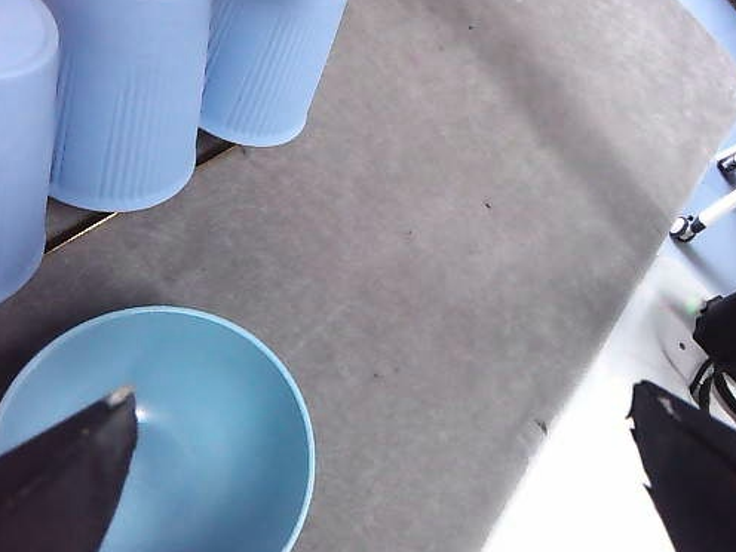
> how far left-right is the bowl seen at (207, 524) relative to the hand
Something like 77 mm left.
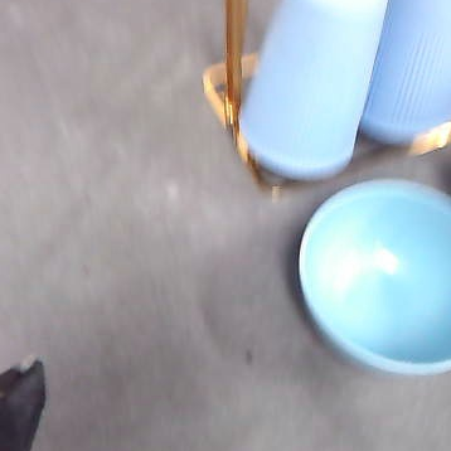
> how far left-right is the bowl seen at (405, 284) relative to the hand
Something like 95 mm right.
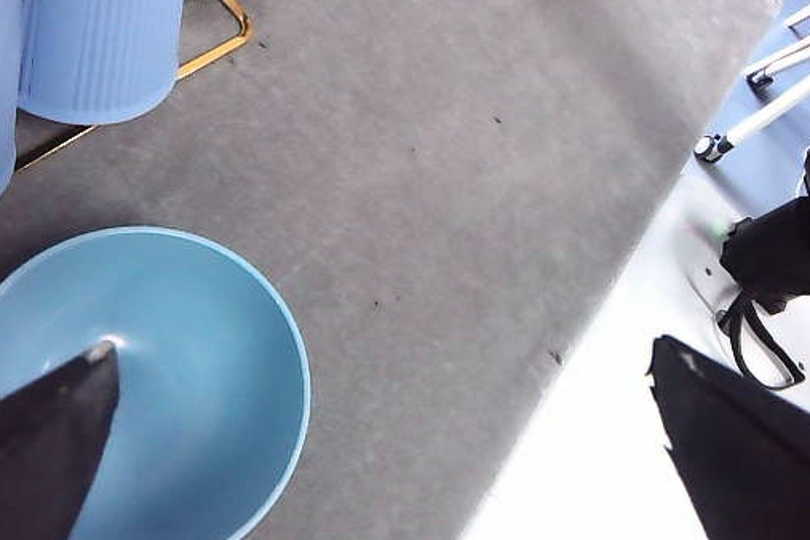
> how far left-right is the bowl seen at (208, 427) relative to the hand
Something like 74 mm left.
